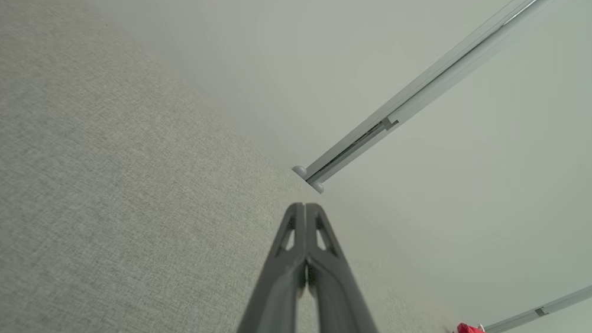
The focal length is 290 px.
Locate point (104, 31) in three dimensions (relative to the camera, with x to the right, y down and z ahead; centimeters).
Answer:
(-21.3, -15.1, 33.7)

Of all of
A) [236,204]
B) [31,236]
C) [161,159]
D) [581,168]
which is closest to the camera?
[31,236]

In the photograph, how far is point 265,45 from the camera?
65.8 centimetres

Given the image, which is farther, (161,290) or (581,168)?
(581,168)

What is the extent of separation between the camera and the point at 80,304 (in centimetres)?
14.6

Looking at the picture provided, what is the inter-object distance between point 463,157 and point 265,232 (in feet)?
2.19

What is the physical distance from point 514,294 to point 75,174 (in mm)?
1334

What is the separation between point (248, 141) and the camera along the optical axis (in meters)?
0.40

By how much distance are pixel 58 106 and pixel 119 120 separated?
4.1cm

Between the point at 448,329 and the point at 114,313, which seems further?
the point at 448,329

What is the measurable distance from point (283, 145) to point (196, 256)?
22.72 inches

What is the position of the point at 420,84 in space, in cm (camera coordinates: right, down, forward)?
(29.2, -19.1, 67.1)

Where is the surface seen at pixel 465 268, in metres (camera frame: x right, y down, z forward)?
(0.590, 0.352, 0.936)

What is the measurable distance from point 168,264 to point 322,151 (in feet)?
2.01

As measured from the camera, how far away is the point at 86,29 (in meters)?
0.31

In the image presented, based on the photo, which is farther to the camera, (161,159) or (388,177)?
(388,177)

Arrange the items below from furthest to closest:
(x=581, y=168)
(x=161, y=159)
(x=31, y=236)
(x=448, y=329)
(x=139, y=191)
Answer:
(x=581, y=168) > (x=448, y=329) > (x=161, y=159) > (x=139, y=191) > (x=31, y=236)

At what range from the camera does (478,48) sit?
626mm

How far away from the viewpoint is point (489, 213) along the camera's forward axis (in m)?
0.82

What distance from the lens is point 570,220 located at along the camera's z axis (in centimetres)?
80.9

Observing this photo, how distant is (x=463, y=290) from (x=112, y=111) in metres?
1.18

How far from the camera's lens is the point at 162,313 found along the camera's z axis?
169 millimetres

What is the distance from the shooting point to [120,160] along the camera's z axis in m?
0.22
